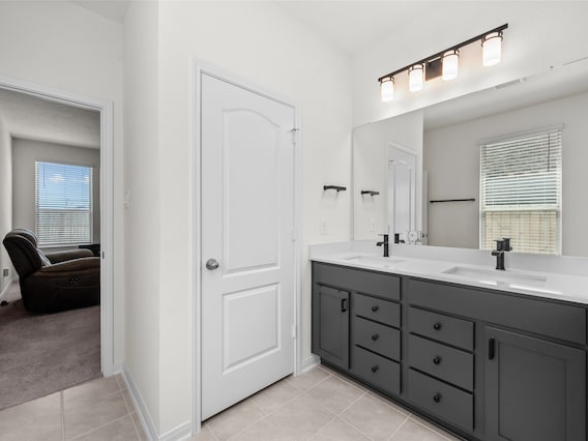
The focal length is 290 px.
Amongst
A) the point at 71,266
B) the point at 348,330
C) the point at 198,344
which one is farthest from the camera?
the point at 71,266

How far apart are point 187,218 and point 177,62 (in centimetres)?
85

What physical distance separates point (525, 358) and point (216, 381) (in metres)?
1.63

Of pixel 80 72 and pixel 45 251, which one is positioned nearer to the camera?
pixel 80 72

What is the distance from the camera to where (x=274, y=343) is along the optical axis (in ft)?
6.80

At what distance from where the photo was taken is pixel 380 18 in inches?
85.6

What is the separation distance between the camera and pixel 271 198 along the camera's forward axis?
2.02 m

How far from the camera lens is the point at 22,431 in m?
1.69

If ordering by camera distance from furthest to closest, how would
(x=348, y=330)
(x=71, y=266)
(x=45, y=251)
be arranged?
(x=45, y=251) → (x=71, y=266) → (x=348, y=330)

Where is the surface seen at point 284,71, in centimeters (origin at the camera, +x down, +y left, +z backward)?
(-110, 7, -213)

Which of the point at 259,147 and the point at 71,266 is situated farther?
the point at 71,266

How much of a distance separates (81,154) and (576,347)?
7.59 m

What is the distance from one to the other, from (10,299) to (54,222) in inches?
77.0

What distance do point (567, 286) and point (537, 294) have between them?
228 mm

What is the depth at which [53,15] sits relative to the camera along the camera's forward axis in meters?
2.04

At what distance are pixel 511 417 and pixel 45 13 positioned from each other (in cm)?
363

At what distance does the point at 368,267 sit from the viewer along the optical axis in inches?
74.5

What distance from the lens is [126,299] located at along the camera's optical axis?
7.40 feet

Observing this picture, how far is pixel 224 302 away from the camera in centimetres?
179

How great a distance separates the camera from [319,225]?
2.37 meters

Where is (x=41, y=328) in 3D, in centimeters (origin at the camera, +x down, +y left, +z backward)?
(116, 270, -320)

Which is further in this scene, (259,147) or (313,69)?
(313,69)

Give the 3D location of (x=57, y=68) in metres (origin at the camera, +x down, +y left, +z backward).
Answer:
(-1.06, 1.65, -2.07)
